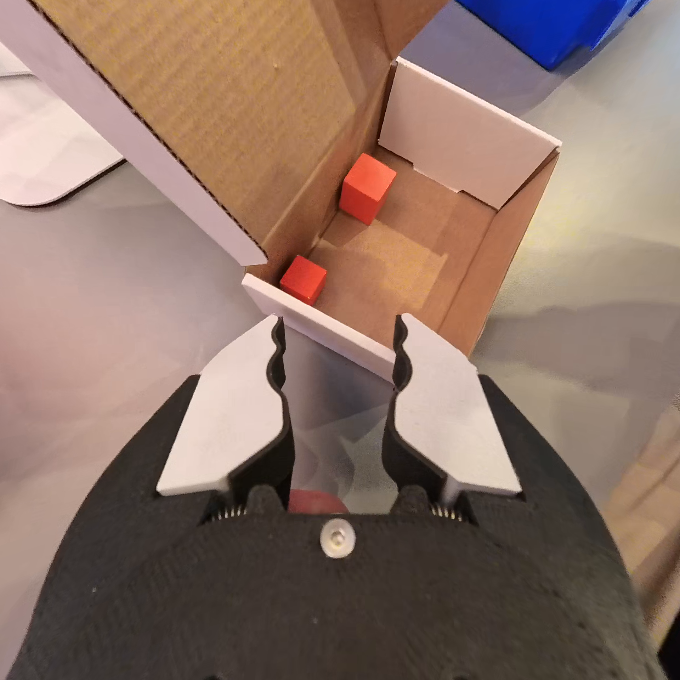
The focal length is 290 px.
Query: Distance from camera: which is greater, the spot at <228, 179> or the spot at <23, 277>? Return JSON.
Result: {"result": "spot at <23, 277>"}
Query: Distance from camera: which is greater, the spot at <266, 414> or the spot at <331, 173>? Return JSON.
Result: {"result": "spot at <331, 173>"}
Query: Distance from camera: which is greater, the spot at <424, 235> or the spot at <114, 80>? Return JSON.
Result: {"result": "spot at <424, 235>"}
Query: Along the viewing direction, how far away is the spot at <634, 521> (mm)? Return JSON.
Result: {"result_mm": 182}
